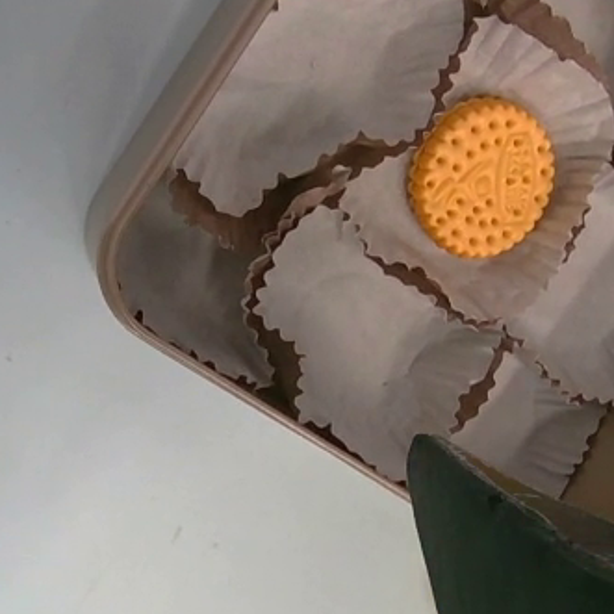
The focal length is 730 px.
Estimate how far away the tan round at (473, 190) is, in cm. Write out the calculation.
Real size ≈ 4.8 cm
Endpoints: (435, 242), (530, 116)
Size in pixels = √((530 - 435)² + (242 - 116)²) = 158 px
Depth = focal length · real size / size in pixels = 730 · 4.8 / 158 = 22.2 cm
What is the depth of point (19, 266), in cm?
21.6
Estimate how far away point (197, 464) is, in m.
0.250
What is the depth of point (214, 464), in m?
0.251
